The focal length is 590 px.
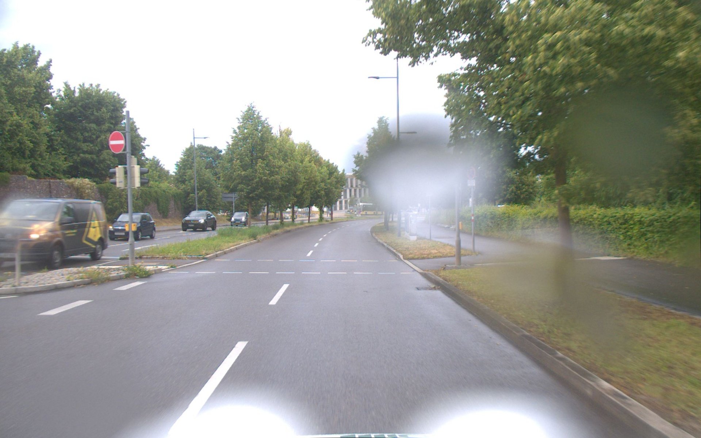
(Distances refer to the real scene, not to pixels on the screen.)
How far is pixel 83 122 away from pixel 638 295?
54.1 metres

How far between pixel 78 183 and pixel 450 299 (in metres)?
40.9

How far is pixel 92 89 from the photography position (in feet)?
181

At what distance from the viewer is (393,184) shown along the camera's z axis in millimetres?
43554

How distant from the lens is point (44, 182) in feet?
132

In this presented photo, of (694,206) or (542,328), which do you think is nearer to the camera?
(542,328)

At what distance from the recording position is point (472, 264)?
1710 cm

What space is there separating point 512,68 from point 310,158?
4818 cm

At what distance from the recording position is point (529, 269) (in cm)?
1452

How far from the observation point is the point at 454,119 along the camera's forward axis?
1031 cm

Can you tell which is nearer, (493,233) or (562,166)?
(562,166)

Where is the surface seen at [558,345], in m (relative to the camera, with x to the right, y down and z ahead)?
(2.24, 1.38, 6.56)

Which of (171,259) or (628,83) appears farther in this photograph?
(171,259)

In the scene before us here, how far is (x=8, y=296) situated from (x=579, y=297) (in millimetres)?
10206

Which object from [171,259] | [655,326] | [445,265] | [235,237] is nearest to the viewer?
[655,326]

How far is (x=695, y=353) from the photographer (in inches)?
243

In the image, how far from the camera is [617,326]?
24.4 ft

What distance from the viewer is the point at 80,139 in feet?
174

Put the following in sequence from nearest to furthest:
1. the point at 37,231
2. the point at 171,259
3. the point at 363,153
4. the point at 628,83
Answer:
the point at 628,83 → the point at 37,231 → the point at 171,259 → the point at 363,153

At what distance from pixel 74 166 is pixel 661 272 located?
50045 millimetres

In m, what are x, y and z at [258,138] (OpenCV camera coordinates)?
(-6.19, -4.67, 37.42)

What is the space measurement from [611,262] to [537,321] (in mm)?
8664

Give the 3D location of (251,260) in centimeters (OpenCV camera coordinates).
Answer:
(-352, 143, 1973)
